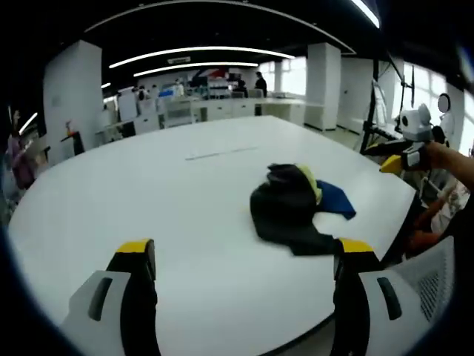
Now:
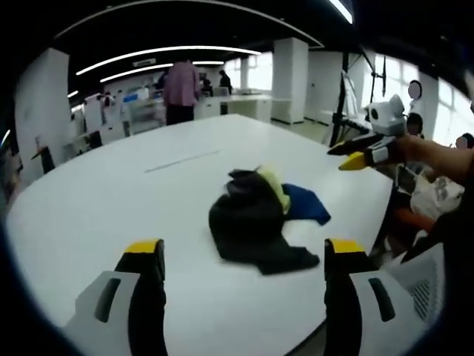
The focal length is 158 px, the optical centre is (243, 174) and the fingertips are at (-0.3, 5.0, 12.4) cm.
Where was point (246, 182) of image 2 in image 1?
[284, 174]
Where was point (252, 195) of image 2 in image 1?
[290, 184]
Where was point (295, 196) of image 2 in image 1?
[326, 192]
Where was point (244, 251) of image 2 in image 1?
[280, 232]
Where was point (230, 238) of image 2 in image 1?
[268, 221]
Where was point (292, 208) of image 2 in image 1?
[323, 201]
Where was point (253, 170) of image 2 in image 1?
[291, 164]
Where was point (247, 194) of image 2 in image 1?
[287, 183]
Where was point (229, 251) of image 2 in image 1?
[267, 232]
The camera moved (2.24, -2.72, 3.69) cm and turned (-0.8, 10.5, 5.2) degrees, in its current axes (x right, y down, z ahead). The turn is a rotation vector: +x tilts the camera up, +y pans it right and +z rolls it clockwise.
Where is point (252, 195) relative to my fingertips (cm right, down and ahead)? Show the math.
Same point in image 1: (290, 184)
Lens distortion: small
With the camera's turn undone = (290, 184) rotated by (0.8, -10.5, -5.2) degrees = (260, 179)
Parallax in y = 179 − 195 = -16 px
Pixels from centre = 179 − 174 = 5 px
Depth = (focal length × move down − pixels from centre × move ahead) / parallax = (158 × (-2.72) − 5 × 3.69) / (-16) = (-429.76 − 18.45) / (-16) = -448.21 / (-16) = 28.0 cm
Right of the camera = (x − centre x) × depth / focal length = (252 − 243) × 28.0 / 158 = 1.6 cm
Down from the camera = (y − centre y) × depth / focal length = (195 − 174) × 28.0 / 158 = 3.7 cm
Offset = (right, down, depth) − fingertips = (1.6, 3.7, 28.0) − (-0.3, 5.0, 12.4) = (1.9, -1.3, 15.6) cm
Is that point where the fingertips would close? no
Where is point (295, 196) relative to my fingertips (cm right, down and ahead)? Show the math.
Same point in image 1: (326, 192)
Lens distortion: too large to triangulate
Estimated depth ≈ 32.8 cm
Right of the camera ≈ 11.2 cm
Down from the camera ≈ 4.8 cm
Offset = (right, down, depth) − fingertips = (11.2, 4.8, 32.8) − (-0.3, 5.0, 12.4) = (11.5, -0.2, 20.4) cm
Is that point where the fingertips would close? no
